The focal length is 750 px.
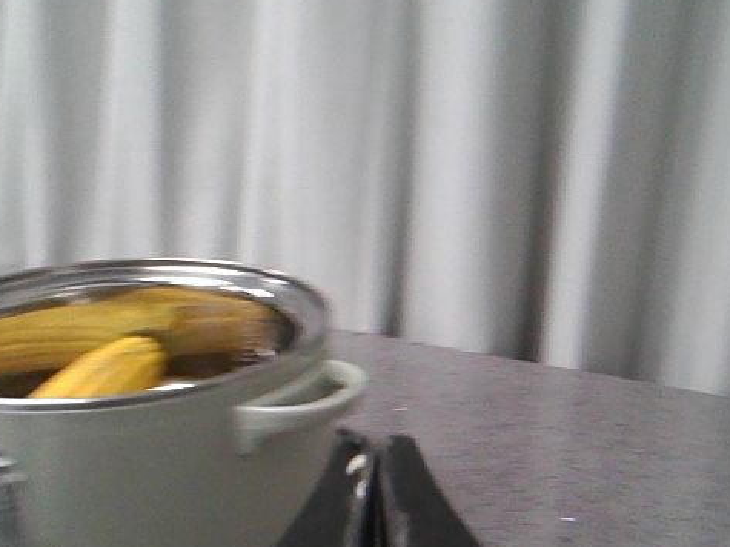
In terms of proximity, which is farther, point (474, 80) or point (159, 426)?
point (474, 80)

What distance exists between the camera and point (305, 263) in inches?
31.13

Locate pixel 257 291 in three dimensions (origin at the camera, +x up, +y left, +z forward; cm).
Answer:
(-1.2, 7.1, 49.9)

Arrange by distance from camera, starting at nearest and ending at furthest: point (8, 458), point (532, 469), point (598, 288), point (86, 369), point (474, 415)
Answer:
point (8, 458) < point (86, 369) < point (532, 469) < point (474, 415) < point (598, 288)

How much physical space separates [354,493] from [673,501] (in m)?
0.463

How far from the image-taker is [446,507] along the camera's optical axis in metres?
0.089

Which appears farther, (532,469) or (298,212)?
(298,212)

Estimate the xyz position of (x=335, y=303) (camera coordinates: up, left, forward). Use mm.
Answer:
(-32, 31, 796)

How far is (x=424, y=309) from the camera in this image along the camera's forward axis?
0.763m

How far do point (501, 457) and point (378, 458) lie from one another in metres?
0.459

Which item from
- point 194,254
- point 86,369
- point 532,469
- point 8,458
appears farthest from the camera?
point 194,254

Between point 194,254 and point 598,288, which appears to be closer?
point 598,288

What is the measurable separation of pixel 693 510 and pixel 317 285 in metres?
0.431

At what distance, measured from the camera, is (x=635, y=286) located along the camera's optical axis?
680mm

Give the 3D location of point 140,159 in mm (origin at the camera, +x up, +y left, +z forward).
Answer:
(127, 249, 843)

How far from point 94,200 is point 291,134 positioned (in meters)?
0.282

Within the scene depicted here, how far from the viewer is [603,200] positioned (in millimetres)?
653

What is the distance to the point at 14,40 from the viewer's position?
0.865 meters

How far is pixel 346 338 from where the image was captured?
75.6 centimetres

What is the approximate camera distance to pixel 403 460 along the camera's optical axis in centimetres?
10.2

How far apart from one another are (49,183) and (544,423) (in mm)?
639

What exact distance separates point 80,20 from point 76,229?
23.9 cm

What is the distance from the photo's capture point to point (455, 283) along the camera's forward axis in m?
0.740
